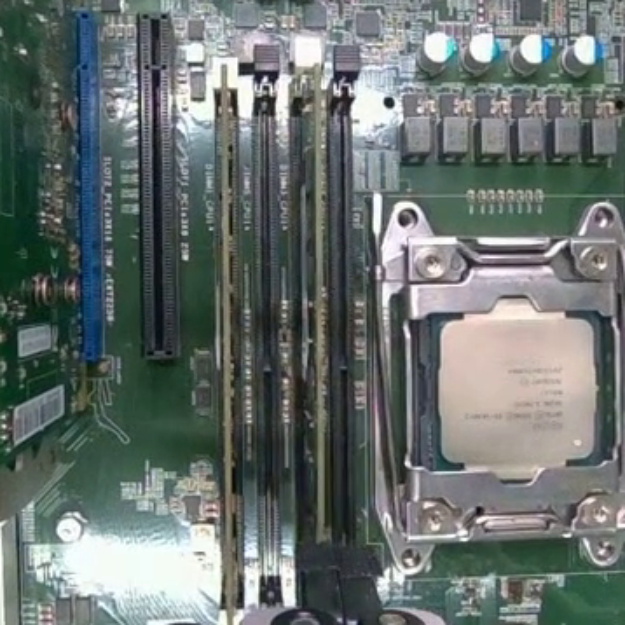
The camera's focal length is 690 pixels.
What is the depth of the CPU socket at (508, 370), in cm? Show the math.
Actual span ≈ 8.3 cm
Endpoints: (504, 238), (515, 539)
Span in pixels = sqrt((515 - 504)^2 + (539 - 238)^2) = 301 px
Depth = focal length * actual span / span in pixels = 690 * 8.3 / 301 = 19.0 cm
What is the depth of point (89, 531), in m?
0.187
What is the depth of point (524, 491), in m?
0.188
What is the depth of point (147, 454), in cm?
18.8
